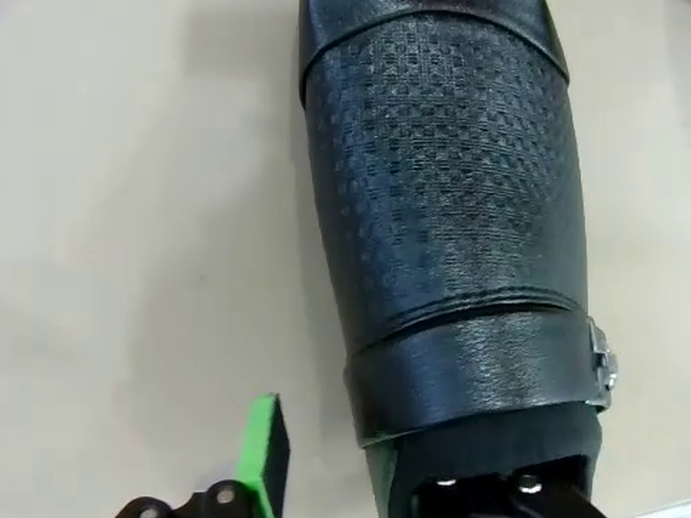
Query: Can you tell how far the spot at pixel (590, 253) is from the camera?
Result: 20.2 cm
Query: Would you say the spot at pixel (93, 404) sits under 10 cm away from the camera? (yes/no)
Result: no
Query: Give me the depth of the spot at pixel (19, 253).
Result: 16.7 cm
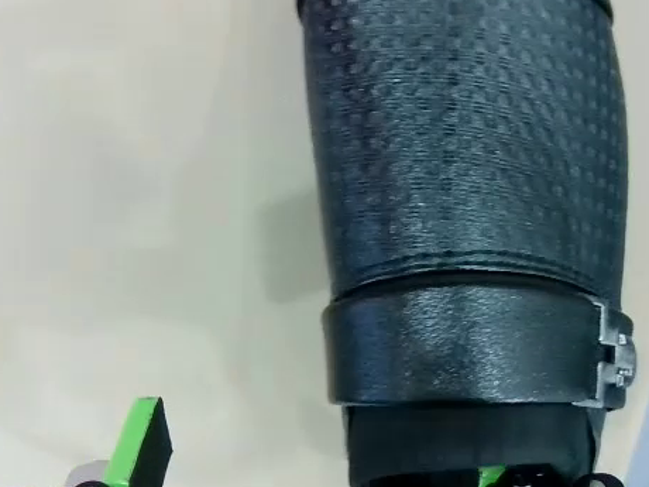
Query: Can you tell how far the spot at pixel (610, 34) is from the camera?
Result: 11.3 cm
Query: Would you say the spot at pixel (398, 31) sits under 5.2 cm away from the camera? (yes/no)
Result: no
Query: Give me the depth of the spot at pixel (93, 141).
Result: 19.0 cm
